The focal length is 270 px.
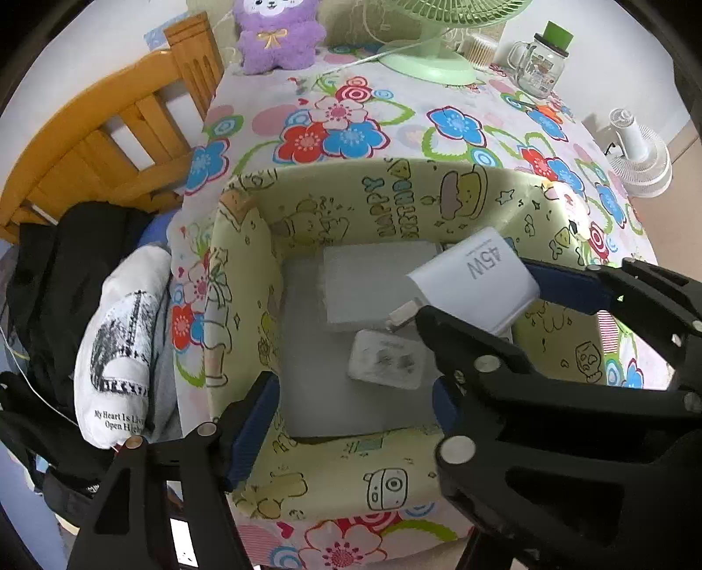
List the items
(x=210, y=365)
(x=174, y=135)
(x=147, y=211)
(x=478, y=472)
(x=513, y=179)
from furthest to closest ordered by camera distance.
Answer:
(x=147, y=211) > (x=174, y=135) > (x=513, y=179) > (x=210, y=365) > (x=478, y=472)

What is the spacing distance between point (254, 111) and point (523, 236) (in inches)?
13.21

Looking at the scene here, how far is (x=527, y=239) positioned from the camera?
15.1 centimetres

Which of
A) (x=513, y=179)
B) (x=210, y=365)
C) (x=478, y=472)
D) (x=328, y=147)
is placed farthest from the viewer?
(x=328, y=147)

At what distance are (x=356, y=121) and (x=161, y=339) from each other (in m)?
0.42

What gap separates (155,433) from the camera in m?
0.31

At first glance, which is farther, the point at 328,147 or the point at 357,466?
the point at 328,147

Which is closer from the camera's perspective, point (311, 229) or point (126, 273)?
point (311, 229)

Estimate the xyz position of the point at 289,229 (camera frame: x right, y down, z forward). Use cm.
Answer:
(-4.0, -4.8, 16.0)

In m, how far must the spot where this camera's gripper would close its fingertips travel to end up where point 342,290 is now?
0.06

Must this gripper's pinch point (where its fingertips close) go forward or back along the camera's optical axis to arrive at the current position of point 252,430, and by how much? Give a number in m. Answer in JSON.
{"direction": "back", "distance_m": 0.052}

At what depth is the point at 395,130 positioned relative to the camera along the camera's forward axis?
0.25m

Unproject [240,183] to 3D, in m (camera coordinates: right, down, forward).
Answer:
(-0.056, -0.061, 0.116)

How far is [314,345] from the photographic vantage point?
0.611 ft

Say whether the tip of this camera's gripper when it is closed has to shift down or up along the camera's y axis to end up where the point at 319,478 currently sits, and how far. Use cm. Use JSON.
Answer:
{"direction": "down", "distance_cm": 3.9}

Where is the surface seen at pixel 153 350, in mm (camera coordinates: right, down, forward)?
(-315, 69, 336)

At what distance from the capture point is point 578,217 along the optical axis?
0.751ft

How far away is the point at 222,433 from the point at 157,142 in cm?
64.8

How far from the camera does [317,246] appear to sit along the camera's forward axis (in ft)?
0.59

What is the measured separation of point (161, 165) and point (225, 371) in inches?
25.78

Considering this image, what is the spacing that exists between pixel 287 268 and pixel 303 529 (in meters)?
0.21

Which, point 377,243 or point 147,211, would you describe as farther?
point 147,211

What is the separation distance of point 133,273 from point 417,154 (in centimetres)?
48.1

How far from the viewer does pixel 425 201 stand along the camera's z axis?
145 millimetres

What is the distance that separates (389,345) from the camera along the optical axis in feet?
0.48

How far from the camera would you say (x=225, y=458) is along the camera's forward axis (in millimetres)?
63

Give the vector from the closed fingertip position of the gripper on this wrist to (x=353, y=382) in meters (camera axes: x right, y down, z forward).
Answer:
(0.000, 0.018, 0.051)
